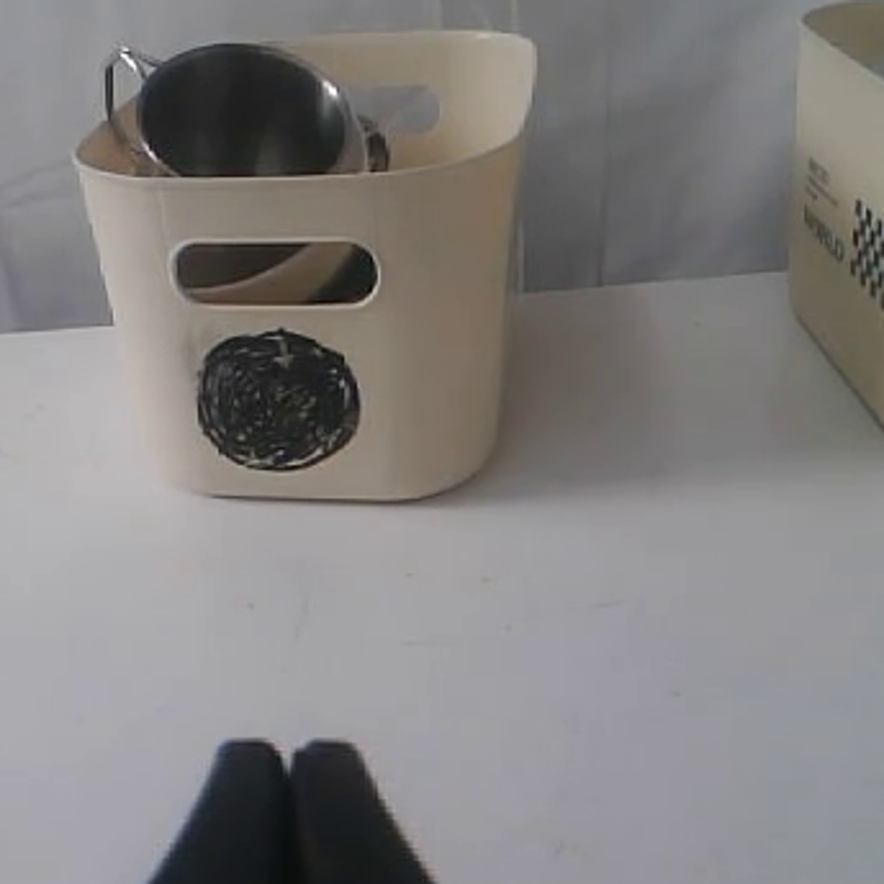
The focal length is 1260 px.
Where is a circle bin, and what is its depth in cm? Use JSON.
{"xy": [363, 399], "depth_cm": 49.2}
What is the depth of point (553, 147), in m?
0.744
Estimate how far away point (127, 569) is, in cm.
50.2
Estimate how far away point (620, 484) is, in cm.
52.4
